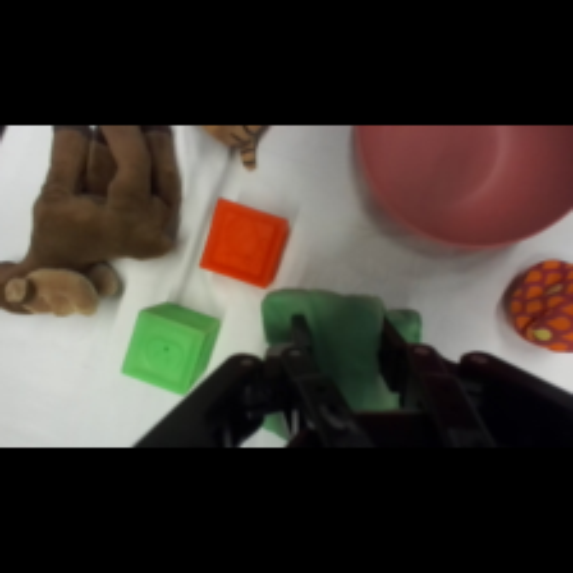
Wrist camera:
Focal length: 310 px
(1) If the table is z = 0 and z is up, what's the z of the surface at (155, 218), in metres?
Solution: The surface at (155, 218) is 0.039 meters above the table.
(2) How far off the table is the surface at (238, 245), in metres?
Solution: The surface at (238, 245) is 0.049 meters above the table.
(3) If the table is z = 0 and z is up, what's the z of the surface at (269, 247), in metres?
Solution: Relative to the table, the height of the surface at (269, 247) is 0.049 meters.
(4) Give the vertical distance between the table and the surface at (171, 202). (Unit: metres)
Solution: The surface at (171, 202) is 0.017 meters above the table.
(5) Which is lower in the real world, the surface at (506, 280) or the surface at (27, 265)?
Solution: The one that's lower is the surface at (506, 280).
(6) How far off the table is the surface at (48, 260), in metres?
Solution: Measured up from the table, the surface at (48, 260) is at 0.045 meters.
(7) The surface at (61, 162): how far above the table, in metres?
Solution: The surface at (61, 162) is 0.035 meters above the table.
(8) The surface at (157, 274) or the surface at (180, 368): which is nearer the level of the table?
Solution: Of the surface at (157, 274) and the surface at (180, 368), the surface at (157, 274) is lower.
